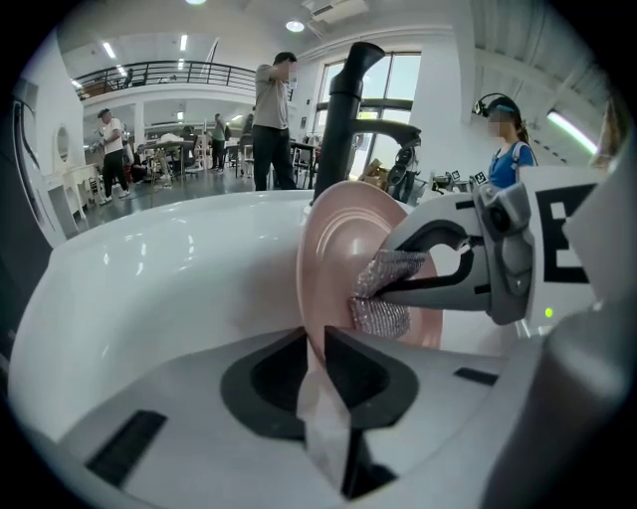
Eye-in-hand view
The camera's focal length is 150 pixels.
**Question:** What is the distance between the spot at [255, 275] and the spot at [262, 211], measured point to point in inches? Roughly is fine.
**Answer:** 3 in

**Question:** Estimate the true distance between the spot at [196, 306] and the spot at [321, 167]. I need it in inches. Roughly is fine.
**Answer:** About 8 in, straight-line.

**Question:** Is the spot at [321, 167] nearer than 10 in to the camera or not? Yes or no?
**Answer:** yes

**Question:** Please identify which of the spot at [255, 275] and the spot at [262, 211] is nearest the camera.
**Answer:** It looks like the spot at [255, 275] is nearer.

**Question:** depth from camera for the spot at [398, 332]
I need it in inches. Roughly is fine.
**Answer:** Somewhere near 6 in.

